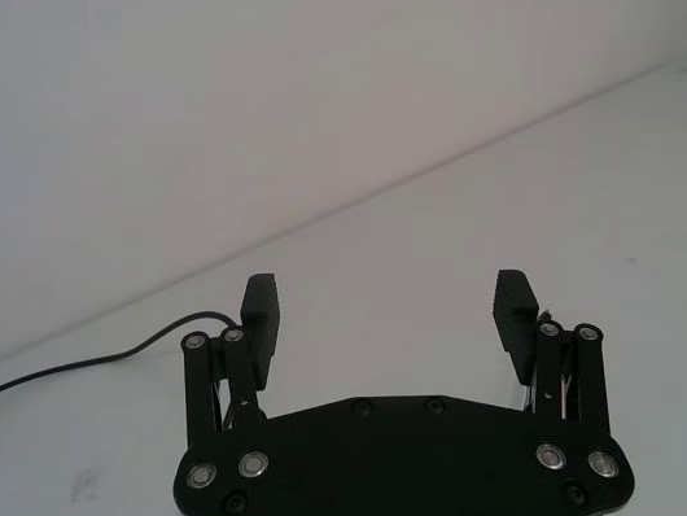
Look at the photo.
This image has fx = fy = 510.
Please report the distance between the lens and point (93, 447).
34.5 centimetres
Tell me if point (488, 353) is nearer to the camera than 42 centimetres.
Yes
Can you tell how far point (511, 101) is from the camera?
60.5 centimetres
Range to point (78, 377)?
40.9 centimetres
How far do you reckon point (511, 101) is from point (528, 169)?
11.8 centimetres
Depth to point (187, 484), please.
10.5 centimetres
